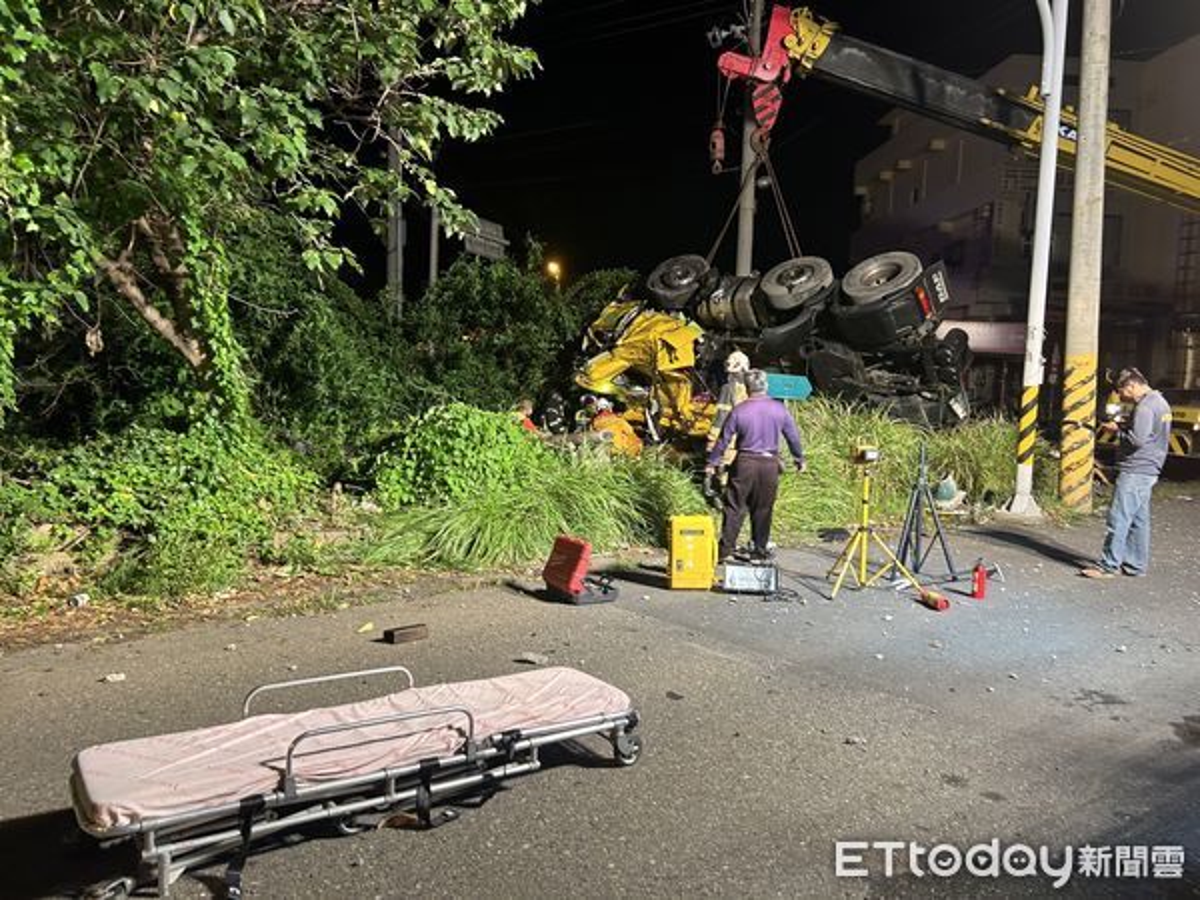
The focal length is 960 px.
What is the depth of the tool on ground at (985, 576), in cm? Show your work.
Edges: (982, 558), (982, 600)
Real size ≈ 33.6 cm
Size in the image = 600 - 558 = 42 px
Distance from the camera = focal length × real size / size in the image = 960 × 33.6 / 42 = 768.0 cm
